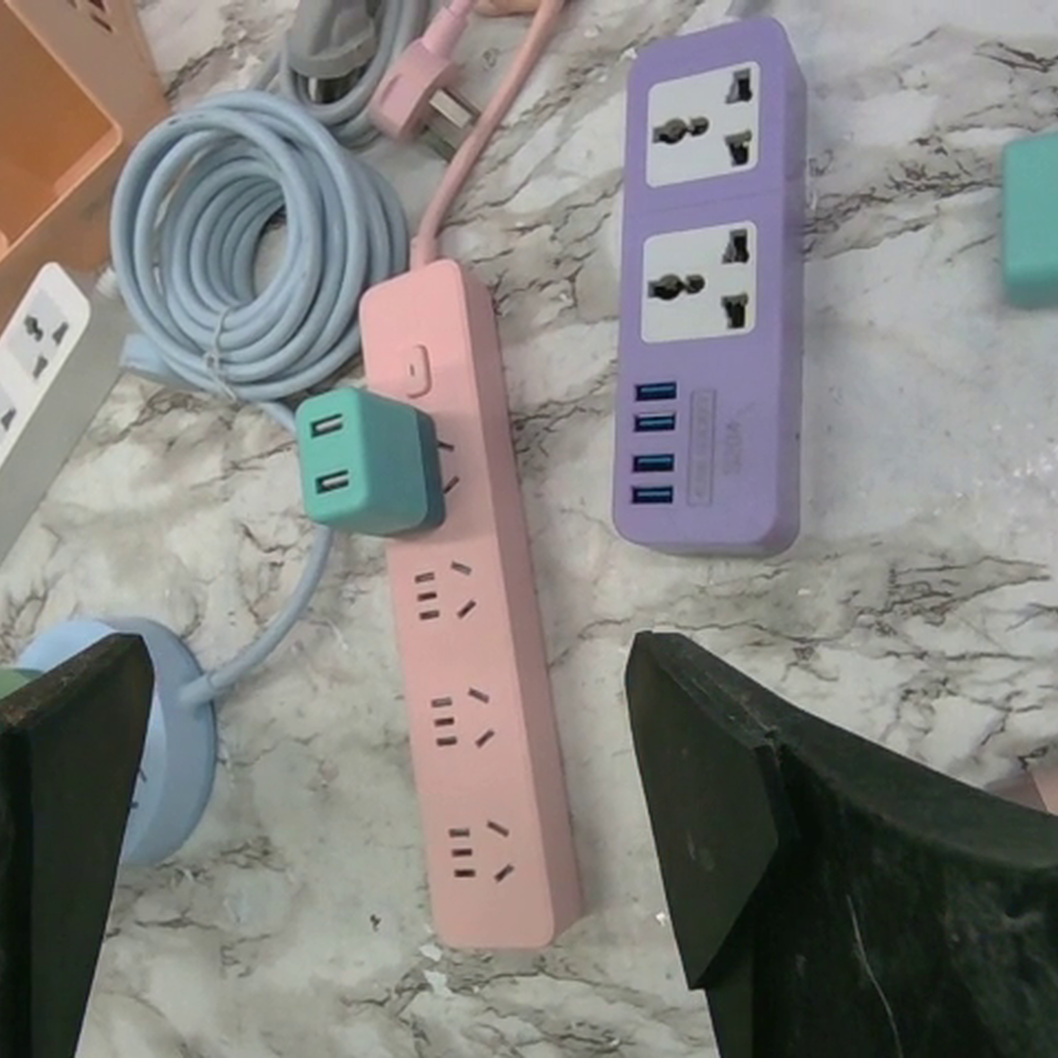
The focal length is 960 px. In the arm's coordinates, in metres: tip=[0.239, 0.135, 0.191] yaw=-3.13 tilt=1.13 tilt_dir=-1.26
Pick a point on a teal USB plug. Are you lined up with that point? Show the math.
Teal USB plug: at (366, 435)
Spot straight below the gripper: (709, 671)
Error right in the picture ~ -0.078 m
Error up in the picture ~ 0.072 m
Picture right, in the arm's axes = (cos(yaw), sin(yaw)) = (cos(-3.13), sin(-3.13)) = (-1.000, -0.012)
Picture up, in the arm's axes = (-sin(yaw), cos(yaw)) = (0.012, -1.000)
Move = error right * picture right + error up * picture up = -0.078 * (-1.000, -0.012) + 0.072 * (0.012, -1.000) = (0.079, -0.071) m
New position = tip + move = (0.239, 0.135) + (0.079, -0.071) = (0.318, 0.064) m
Length of the move = sqrt(0.079**2 + (-0.071)**2) = 0.106 m
Lined up (within 0.02 m)? 0.106 >= 0.02, so no
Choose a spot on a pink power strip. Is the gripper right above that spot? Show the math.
Pink power strip: at (470, 638)
Spot straight below the gripper: (709, 671)
Error right in the picture ~ -0.069 m
Error up in the picture ~ 0.012 m
Picture right, in the arm's axes = (cos(yaw), sin(yaw)) = (cos(-3.13), sin(-3.13)) = (-1.000, -0.012)
Picture up, in the arm's axes = (-sin(yaw), cos(yaw)) = (0.012, -1.000)
Move = error right * picture right + error up * picture up = -0.069 * (-1.000, -0.012) + 0.012 * (0.012, -1.000) = (0.069, -0.011) m
New position = tip + move = (0.239, 0.135) + (0.069, -0.011) = (0.308, 0.124) m
Length of the move = sqrt(0.069**2 + (-0.011)**2) = 0.070 m
Lined up (within 0.02 m)? 0.070 >= 0.02, so no
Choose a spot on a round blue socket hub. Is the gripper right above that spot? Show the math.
Round blue socket hub: at (184, 737)
Spot straight below the gripper: (709, 671)
Error right in the picture ~ -0.199 m
Error up in the picture ~ -0.022 m
Picture right, in the arm's axes = (cos(yaw), sin(yaw)) = (cos(-3.13), sin(-3.13)) = (-1.000, -0.012)
Picture up, in the arm's axes = (-sin(yaw), cos(yaw)) = (0.012, -1.000)
Move = error right * picture right + error up * picture up = -0.199 * (-1.000, -0.012) + (-0.022) * (0.012, -1.000) = (0.199, 0.024) m
New position = tip + move = (0.239, 0.135) + (0.199, 0.024) = (0.438, 0.159) m
Length of the move = sqrt(0.199**2 + 0.024**2) = 0.200 m
Lined up (within 0.02 m)? 0.200 >= 0.02, so no
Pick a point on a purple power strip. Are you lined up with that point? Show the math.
Purple power strip: at (710, 369)
Spot straight below the gripper: (709, 671)
Error right in the picture ~ 0.015 m
Error up in the picture ~ 0.087 m
Picture right, in the arm's axes = (cos(yaw), sin(yaw)) = (cos(-3.13), sin(-3.13)) = (-1.000, -0.012)
Picture up, in the arm's axes = (-sin(yaw), cos(yaw)) = (0.012, -1.000)
Move = error right * picture right + error up * picture up = 0.015 * (-1.000, -0.012) + 0.087 * (0.012, -1.000) = (-0.014, -0.087) m
New position = tip + move = (0.239, 0.135) + (-0.014, -0.087) = (0.225, 0.048) m
Length of the move = sqrt((-0.014)**2 + (-0.087)**2) = 0.088 m
Lined up (within 0.02 m)? 0.088 >= 0.02, so no
